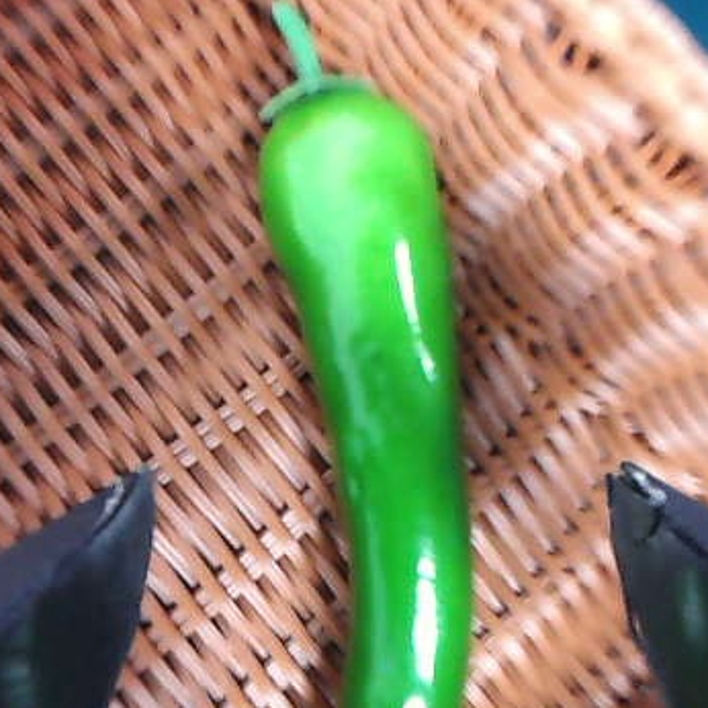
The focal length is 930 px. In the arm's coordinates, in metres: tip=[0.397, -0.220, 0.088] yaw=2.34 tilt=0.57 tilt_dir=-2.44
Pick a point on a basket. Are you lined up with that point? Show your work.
Basket: at (696, 332)
Going straight down, the gripper lands at: (381, 527)
Offset right in the picture: about 0.055 m
Offset up in the picture: about 0.034 m
Picture right, in the arm's axes = (cos(yaw), sin(yaw)) = (cos(2.34), sin(2.34)) = (-0.696, 0.718)
Picture up, in the arm's axes = (-sin(yaw), cos(yaw)) = (-0.718, -0.696)
Move = offset right * picture right + offset up * picture up = 0.055 * (-0.696, 0.718) + 0.034 * (-0.718, -0.696) = (-0.063, 0.016) m
Target = tip + move = (0.397, -0.220) + (-0.063, 0.016) = (0.334, -0.204) m
Length of the move = sqrt((-0.063)^2 + 0.016^2) = 0.065 m
Lined up (within 0.02 m)? 0.065 >= 0.02, so no
